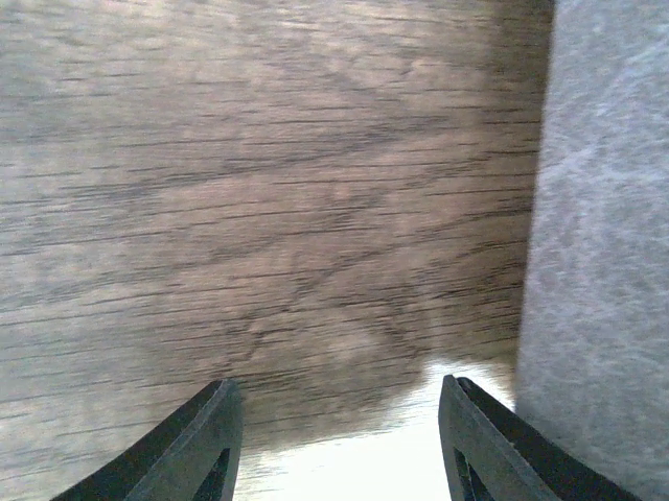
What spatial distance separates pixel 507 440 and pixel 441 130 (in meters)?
0.07

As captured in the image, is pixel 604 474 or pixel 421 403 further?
pixel 421 403

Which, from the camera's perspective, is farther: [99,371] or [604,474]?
[99,371]

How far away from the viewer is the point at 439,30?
9.6cm

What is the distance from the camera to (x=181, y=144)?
0.293 ft

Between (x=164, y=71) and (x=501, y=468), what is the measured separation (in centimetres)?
9.8

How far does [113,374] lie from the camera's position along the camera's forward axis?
0.09 meters

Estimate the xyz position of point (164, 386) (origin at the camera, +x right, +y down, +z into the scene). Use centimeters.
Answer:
(-4.0, 3.1, 9.4)

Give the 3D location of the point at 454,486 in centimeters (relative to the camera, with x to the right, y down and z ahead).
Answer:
(2.4, 4.9, 8.5)

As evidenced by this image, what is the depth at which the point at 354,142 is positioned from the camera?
0.10m

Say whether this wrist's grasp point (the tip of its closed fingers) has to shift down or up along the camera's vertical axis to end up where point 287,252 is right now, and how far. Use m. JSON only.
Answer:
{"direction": "up", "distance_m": 0.035}

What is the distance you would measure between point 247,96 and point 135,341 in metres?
0.06

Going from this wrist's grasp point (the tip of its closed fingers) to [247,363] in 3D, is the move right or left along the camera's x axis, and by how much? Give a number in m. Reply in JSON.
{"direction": "left", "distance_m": 0.022}

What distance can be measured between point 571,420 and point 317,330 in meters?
0.06

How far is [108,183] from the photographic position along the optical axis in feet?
0.29

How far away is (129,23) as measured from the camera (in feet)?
0.28

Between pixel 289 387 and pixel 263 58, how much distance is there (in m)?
0.08

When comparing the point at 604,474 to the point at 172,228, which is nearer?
the point at 604,474

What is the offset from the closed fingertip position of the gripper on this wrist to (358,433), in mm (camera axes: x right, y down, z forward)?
(4, 11, 9)

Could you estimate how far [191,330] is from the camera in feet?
0.31

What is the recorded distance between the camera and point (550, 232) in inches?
3.18

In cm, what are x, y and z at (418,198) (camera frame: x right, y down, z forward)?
(1.9, -1.3, 9.9)

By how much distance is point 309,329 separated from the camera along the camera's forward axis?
9.9cm

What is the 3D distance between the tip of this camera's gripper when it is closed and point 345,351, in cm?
1.2

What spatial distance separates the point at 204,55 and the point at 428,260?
0.227 ft
